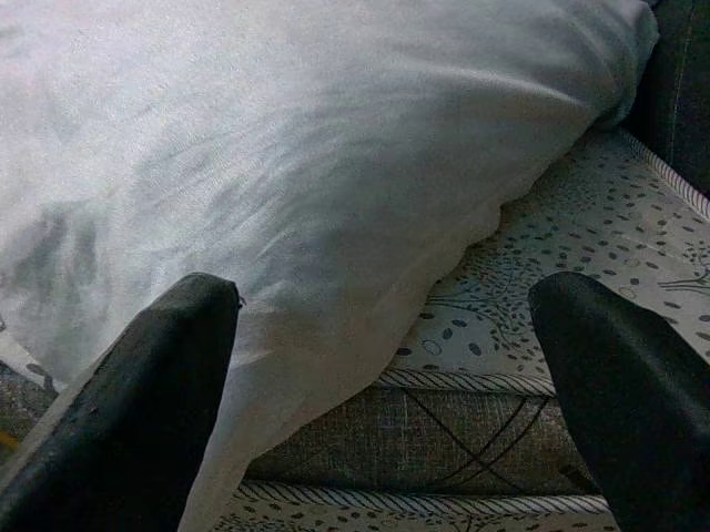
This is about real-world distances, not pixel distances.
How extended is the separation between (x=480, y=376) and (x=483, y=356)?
12mm

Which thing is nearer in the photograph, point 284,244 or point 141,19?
point 284,244

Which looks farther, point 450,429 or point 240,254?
point 450,429

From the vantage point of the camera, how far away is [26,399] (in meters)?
0.226

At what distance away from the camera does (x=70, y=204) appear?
0.547 feet

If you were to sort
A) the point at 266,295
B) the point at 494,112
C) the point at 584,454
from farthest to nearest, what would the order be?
the point at 494,112 → the point at 266,295 → the point at 584,454

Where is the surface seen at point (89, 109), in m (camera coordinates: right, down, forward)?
(-0.105, -0.060, 0.179)

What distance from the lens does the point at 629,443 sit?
7.0cm

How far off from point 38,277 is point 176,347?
0.144 metres

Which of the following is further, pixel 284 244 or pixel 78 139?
pixel 78 139

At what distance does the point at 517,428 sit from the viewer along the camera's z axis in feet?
0.698

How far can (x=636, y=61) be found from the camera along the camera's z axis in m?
0.373

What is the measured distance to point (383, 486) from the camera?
221mm

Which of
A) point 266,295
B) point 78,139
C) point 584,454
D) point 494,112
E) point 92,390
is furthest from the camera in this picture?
point 494,112

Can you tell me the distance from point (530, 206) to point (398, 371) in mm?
185

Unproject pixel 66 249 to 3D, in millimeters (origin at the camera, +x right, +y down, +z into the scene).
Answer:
(-107, -4, 167)

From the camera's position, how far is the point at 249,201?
0.469 feet

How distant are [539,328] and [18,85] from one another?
251mm

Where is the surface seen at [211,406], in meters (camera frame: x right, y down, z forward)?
(-0.028, 0.027, 0.086)

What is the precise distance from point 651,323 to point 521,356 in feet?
0.528

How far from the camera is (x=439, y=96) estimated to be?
184mm

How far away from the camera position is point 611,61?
324 millimetres

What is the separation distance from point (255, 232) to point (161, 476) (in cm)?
8.4
